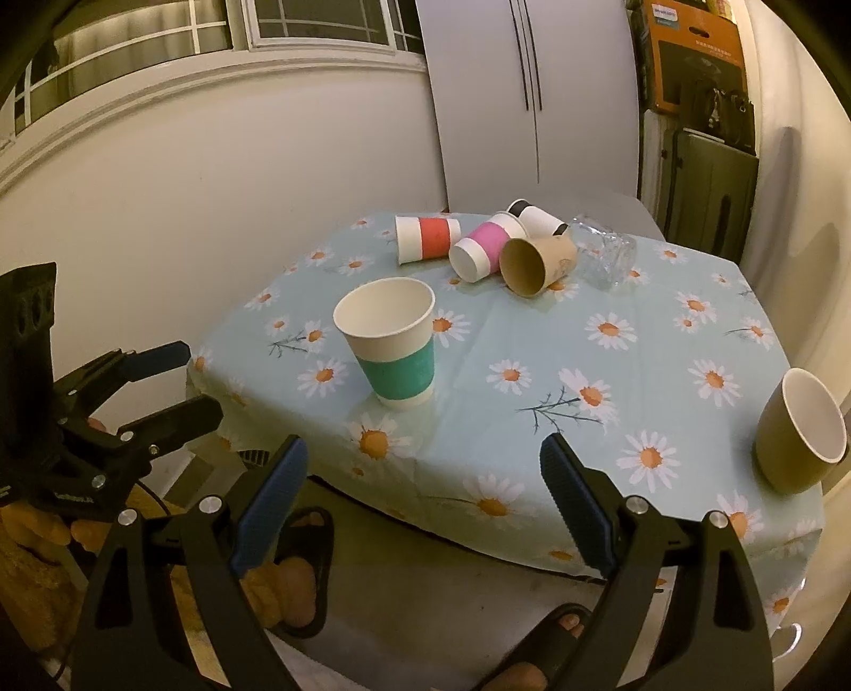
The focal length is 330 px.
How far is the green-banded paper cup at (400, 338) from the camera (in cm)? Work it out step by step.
Real size: about 6.1 cm
Edges: (359, 362), (432, 320)
Size in the image = sqrt((432 - 359)^2 + (362 - 320)^2) = 84 px
Distance = focal length * real size / size in the image = 330 * 6.1 / 84 = 24.0 cm
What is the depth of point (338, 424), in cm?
27.2
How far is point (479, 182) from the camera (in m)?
1.506
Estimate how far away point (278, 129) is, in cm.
69.9
